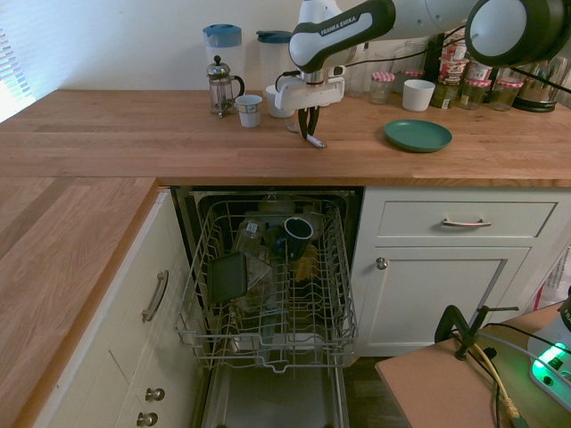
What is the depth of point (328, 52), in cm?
70.1
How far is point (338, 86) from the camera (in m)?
0.955
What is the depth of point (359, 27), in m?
0.638
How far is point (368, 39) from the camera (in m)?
0.645
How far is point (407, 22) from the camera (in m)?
0.604
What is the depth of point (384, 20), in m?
0.606
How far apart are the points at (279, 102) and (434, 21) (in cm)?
41.4
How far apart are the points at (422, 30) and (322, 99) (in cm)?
37.1
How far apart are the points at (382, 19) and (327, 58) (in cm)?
14.5
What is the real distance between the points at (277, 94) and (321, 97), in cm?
12.7
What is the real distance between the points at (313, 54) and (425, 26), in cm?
21.7
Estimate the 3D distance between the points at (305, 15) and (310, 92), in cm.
18.2
